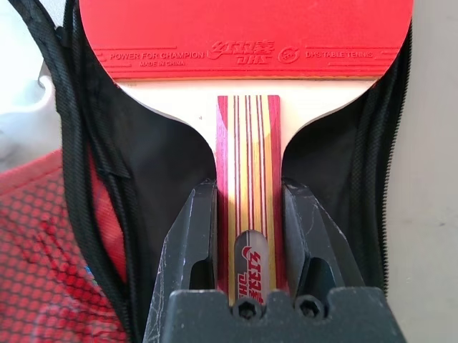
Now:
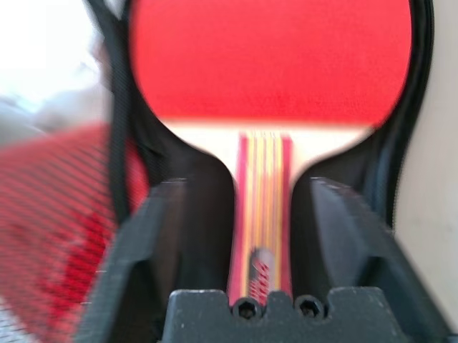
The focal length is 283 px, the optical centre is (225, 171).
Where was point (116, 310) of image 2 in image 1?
on the gripper
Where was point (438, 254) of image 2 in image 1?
[435, 252]
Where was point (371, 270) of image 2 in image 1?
on the gripper
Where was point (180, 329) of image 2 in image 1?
on the gripper
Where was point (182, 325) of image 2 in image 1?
on the gripper
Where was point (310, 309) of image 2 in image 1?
on the gripper
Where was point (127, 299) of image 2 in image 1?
on the gripper
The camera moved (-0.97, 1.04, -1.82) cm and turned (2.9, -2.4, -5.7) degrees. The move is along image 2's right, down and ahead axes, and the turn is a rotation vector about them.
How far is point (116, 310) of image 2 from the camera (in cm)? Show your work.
In image 1: it moves with the camera, so can't triangulate
Depth by eye ≈ 6.6 cm
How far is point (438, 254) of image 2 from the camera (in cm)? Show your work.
In image 1: (435, 252)
Lens distortion: small
Corrected for the turn = (435, 252) rotated by (-2.9, 2.4, 5.7) degrees = (448, 293)
Shift in y = 293 - 254 = 39 px
Pixels from centre = 293 - 171 = 122 px
Depth = (focal length * move down - pixels from centre * move ahead) / shift = (283 * 1.04 - 122 * (-1.82)) / 39 = (294.32 - (-222.04)) / 39 = 516.36 / 39 = 13.2 cm
